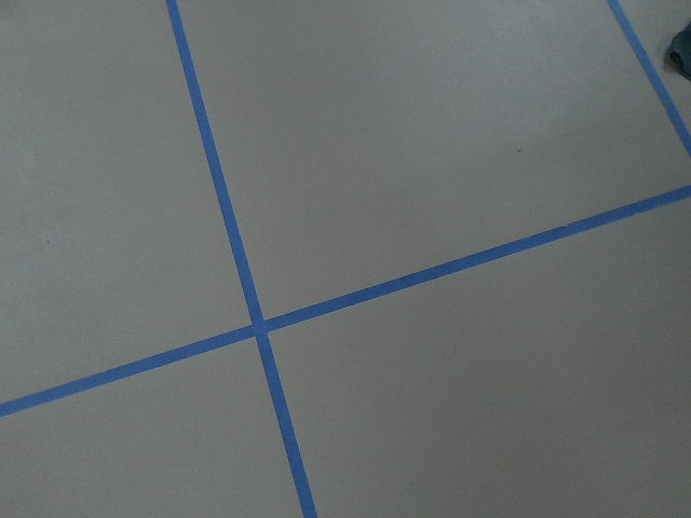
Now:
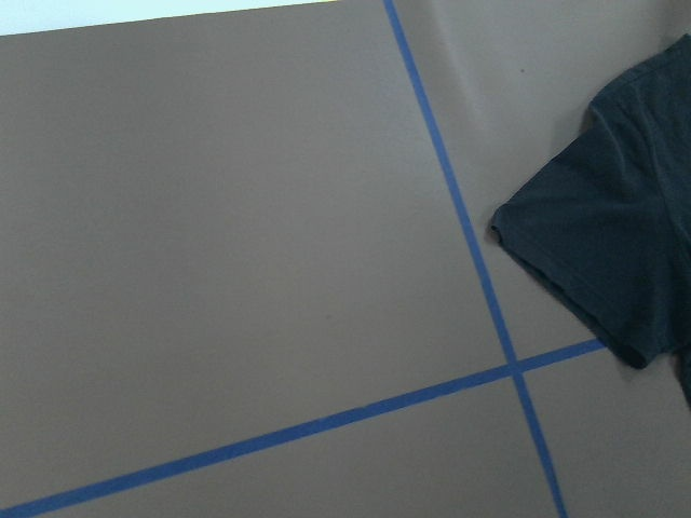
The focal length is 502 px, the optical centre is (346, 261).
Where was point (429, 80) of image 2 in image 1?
out of view
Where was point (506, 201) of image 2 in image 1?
[681, 30]
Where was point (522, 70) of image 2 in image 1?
out of view
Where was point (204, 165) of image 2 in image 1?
[381, 30]
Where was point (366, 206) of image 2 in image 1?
[539, 50]
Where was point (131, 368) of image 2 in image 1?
[348, 208]
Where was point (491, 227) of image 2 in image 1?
[671, 54]
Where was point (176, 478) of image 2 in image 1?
[401, 295]
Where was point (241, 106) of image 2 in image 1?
out of view
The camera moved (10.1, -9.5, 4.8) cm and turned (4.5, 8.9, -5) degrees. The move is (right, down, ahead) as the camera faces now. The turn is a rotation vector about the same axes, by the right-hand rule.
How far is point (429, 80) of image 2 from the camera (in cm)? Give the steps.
In image 1: out of view, so can't triangulate
Depth ≈ 50.8 cm
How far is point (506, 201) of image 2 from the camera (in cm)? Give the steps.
In image 1: (681, 30)
Lens distortion: small
With the camera's turn undone = (681, 30) rotated by (-4.5, -8.9, 5) degrees = (585, 116)
Shift in y = 116 − 201 = -85 px
Pixels from centre = 116 − 261 = -145 px
Depth = (focal length × move down − pixels from centre × move ahead) / shift = (502 × (-9.5) − (-145) × 4.8) / (-85) = (-4769 − (-696)) / (-85) = -4073 / (-85) = 47.9 cm
